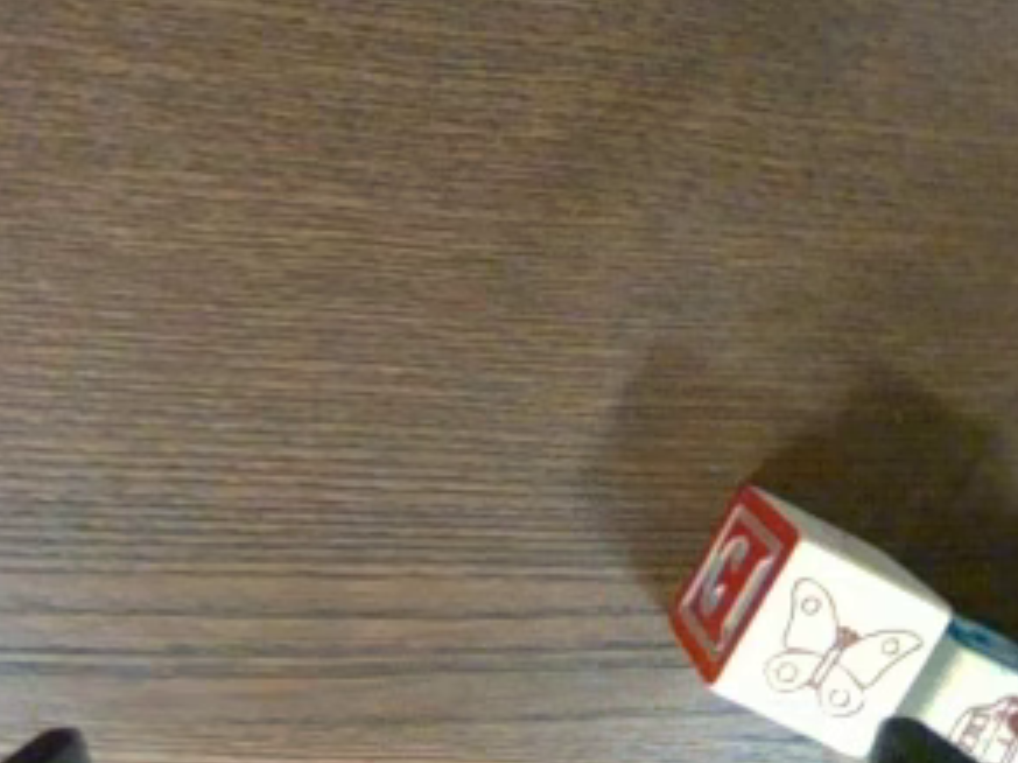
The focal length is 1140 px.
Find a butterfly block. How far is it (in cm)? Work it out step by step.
Location: (809, 624)
Endpoints: (700, 565), (908, 686)
Size in the image = √((908 − 700)² + (686 − 565)²) = 241 px
Real size ≈ 3.9 cm
Distance = focal length × real size ÷ size in the image = 1140 × 3.9 ÷ 241 = 18.4 cm
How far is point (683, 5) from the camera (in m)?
0.190
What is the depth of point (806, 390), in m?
0.206
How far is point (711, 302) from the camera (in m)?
0.201
